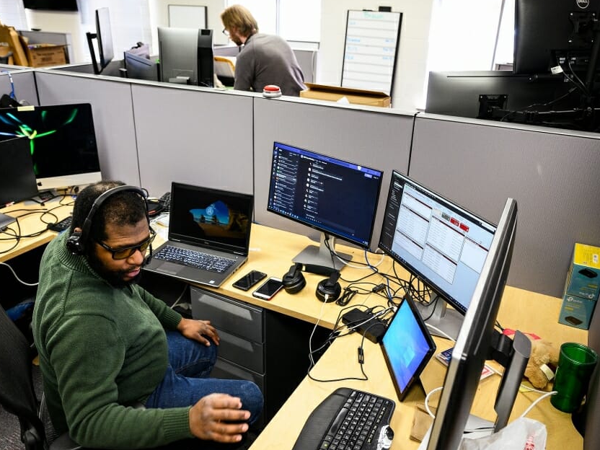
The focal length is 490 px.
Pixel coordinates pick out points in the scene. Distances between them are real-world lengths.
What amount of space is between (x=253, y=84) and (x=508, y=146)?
1994 mm

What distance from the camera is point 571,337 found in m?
1.56

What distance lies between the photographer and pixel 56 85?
257 centimetres

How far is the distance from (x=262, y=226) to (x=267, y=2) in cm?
439

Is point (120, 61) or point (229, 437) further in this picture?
point (120, 61)

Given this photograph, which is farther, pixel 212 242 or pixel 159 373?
pixel 212 242

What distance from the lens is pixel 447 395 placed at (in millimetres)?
693

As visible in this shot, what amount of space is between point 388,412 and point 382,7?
15.0 ft

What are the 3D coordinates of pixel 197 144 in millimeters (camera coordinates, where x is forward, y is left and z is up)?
(2295, 485, 381)

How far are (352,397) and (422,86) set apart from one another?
4.31m

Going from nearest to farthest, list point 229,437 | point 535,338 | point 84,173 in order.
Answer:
point 229,437 < point 535,338 < point 84,173

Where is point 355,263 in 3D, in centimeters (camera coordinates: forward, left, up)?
(198, -22, -16)

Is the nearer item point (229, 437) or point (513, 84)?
point (229, 437)

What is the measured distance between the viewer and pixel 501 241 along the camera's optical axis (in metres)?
0.93

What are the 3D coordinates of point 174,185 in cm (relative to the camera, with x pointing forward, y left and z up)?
(200, 52, 16)

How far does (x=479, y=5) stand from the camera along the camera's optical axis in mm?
4719

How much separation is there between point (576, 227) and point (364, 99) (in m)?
0.94

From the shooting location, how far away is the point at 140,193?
1.24 metres

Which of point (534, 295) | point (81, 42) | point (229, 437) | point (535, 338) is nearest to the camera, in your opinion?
point (229, 437)

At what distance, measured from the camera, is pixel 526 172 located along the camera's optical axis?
1713mm

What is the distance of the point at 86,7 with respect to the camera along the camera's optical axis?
6.77m

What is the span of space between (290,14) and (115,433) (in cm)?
545

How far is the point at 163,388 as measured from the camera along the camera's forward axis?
1.42 meters
